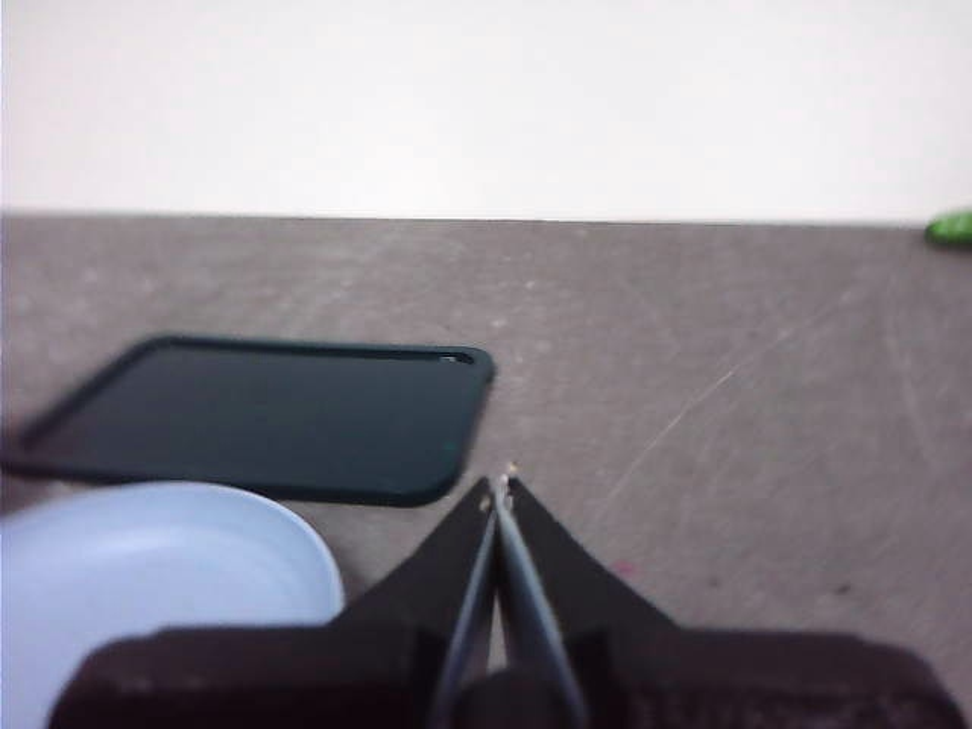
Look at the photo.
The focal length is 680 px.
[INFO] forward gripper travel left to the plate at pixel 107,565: 15.8 centimeters
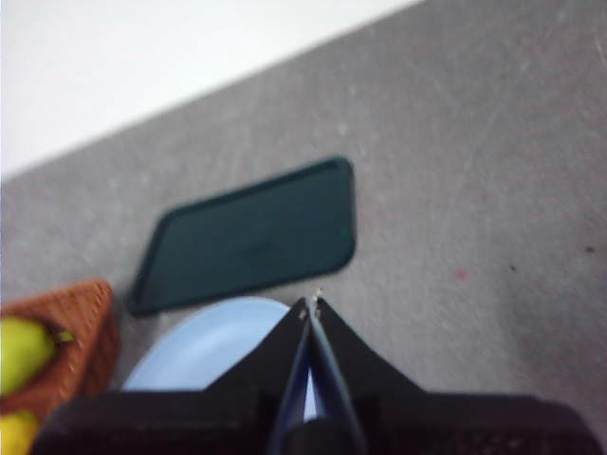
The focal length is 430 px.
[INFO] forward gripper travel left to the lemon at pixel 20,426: 17.5 centimeters
